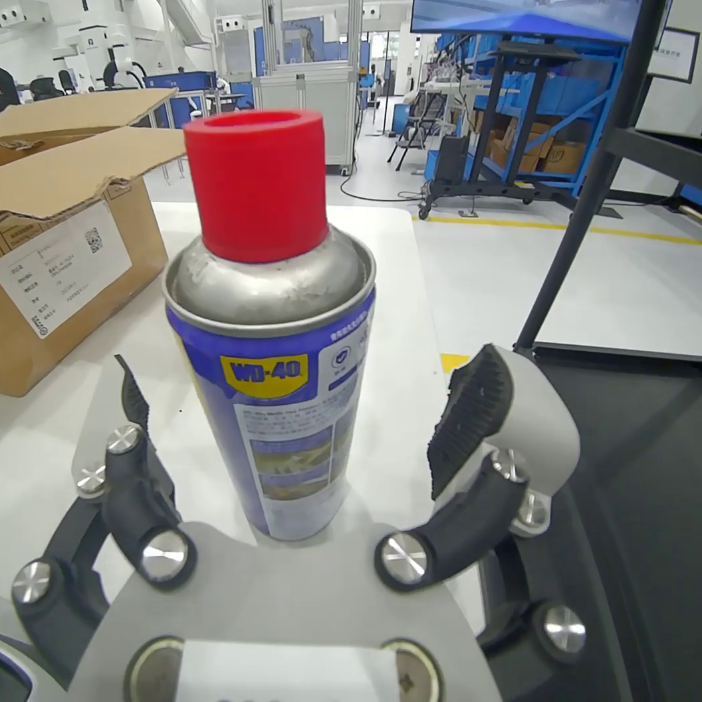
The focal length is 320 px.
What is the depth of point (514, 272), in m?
1.645
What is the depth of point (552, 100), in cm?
215.6
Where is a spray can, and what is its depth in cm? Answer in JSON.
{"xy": [270, 298], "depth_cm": 7.7}
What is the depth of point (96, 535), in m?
0.072
